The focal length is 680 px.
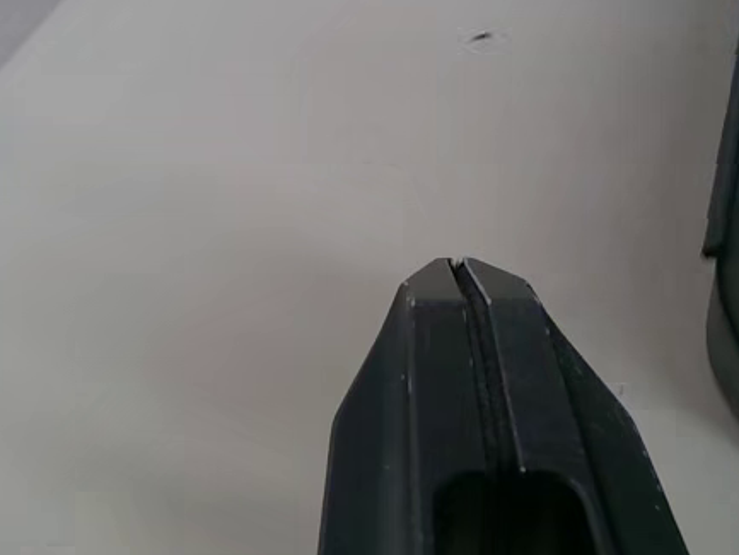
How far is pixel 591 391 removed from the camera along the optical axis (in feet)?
0.222

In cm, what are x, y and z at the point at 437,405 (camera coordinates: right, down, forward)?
(0.6, 1.2, 6.3)

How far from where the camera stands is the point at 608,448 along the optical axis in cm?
6.3

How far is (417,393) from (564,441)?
1.4 centimetres

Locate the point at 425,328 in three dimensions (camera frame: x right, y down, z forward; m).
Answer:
(0.006, 0.005, 0.071)

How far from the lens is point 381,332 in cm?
7.6

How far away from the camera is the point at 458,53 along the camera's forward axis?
0.573 ft

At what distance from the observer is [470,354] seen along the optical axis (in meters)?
0.069

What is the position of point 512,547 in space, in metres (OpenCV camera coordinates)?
(0.014, 0.025, 0.064)

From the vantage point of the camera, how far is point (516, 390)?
0.065 m

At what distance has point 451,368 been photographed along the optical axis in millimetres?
67

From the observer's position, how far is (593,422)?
6.5 centimetres

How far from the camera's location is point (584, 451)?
0.201 ft
